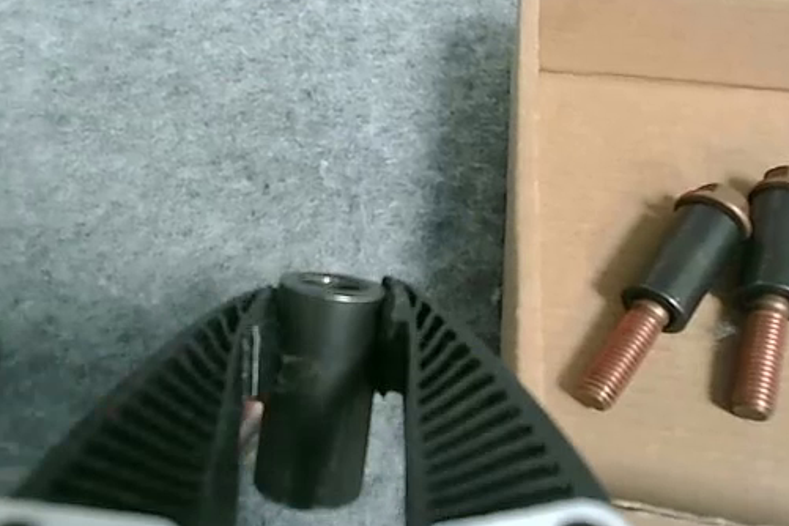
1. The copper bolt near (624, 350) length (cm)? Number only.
3.2
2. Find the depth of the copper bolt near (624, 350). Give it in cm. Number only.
17.7
